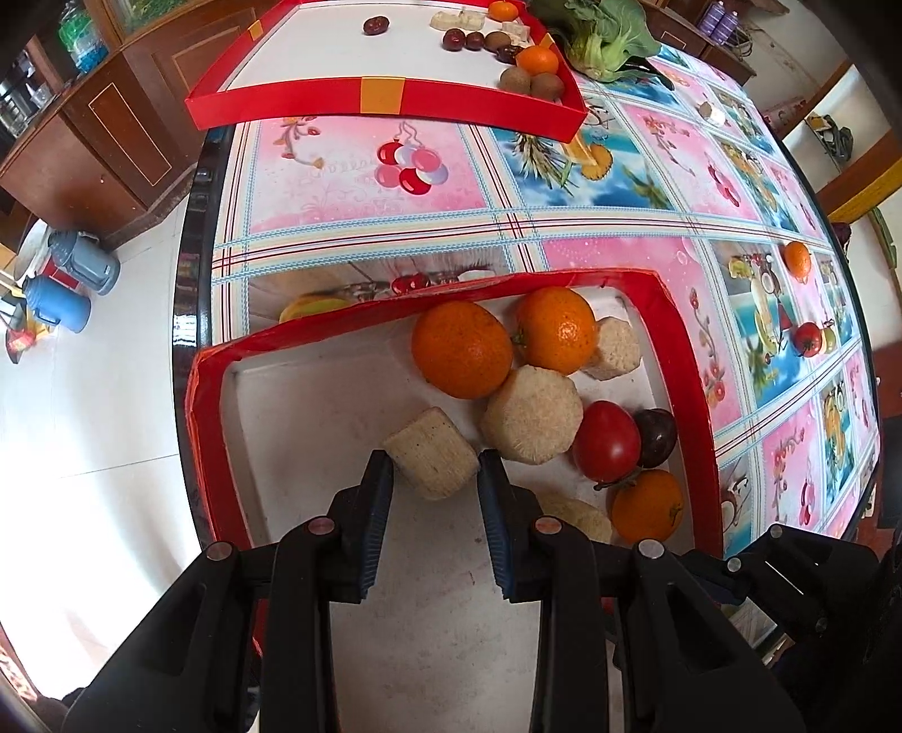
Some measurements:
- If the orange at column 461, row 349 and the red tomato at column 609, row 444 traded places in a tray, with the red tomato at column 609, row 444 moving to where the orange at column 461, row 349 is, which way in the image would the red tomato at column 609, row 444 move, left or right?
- left
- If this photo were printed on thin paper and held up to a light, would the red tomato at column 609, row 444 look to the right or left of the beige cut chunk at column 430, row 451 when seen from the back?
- left
